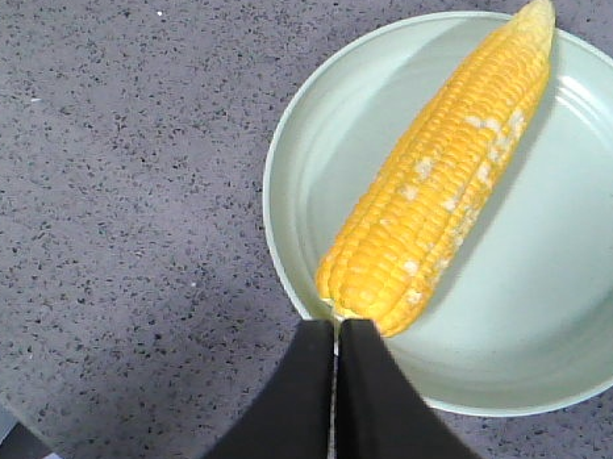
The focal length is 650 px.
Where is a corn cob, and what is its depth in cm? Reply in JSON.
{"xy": [443, 172], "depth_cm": 24.7}
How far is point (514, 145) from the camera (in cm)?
27.2
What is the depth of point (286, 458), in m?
0.07
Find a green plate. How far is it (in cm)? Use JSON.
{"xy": [601, 238], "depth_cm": 30.3}
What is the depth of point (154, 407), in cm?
27.3
